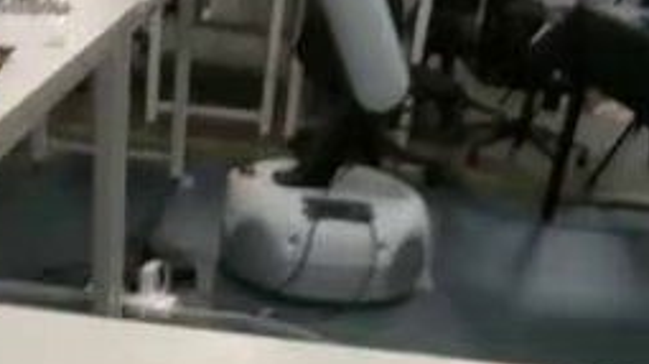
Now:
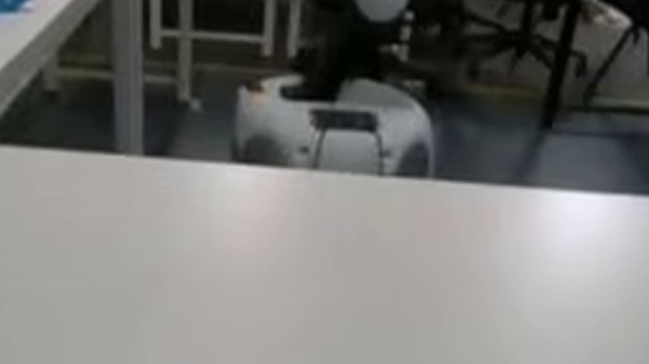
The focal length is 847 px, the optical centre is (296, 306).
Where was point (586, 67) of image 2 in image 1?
[587, 159]
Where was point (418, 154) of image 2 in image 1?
[414, 247]
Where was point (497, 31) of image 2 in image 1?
[498, 120]
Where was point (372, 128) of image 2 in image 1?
[367, 219]
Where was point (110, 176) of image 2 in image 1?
[18, 344]
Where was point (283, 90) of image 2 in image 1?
[276, 175]
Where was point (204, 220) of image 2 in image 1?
out of view
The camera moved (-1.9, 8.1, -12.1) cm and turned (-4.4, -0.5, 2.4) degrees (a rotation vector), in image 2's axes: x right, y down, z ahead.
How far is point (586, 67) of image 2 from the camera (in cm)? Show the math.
Same point in image 1: (587, 159)
Lens distortion: small
With the camera's turn undone = (587, 159) rotated by (4.4, 0.5, -2.4) degrees = (592, 78)
Disparity in y = 78 - 67 = 11 px
Pixels from centre = 78 - 306 = -228 px
Depth = (focal length * move down - pixels from centre * move ahead) / disparity = (847 * 8.1 - (-228) * (-12.1)) / 11 = (6860.7 - 2758.8) / 11 = 4101.9 / 11 = 372.9 cm
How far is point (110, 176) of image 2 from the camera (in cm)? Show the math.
Same point in image 1: (18, 344)
Lens distortion: small
With the camera's turn undone = (18, 344) rotated by (4.4, 0.5, -2.4) degrees = (27, 290)
Disparity in y = 290 - 176 = 114 px
Pixels from centre = 290 - 306 = -16 px
Depth = (focal length * move down - pixels from centre * move ahead) / disparity = (847 * 8.1 - (-16) * (-12.1)) / 114 = (6860.7 - 193.6) / 114 = 6667.1 / 114 = 58.5 cm
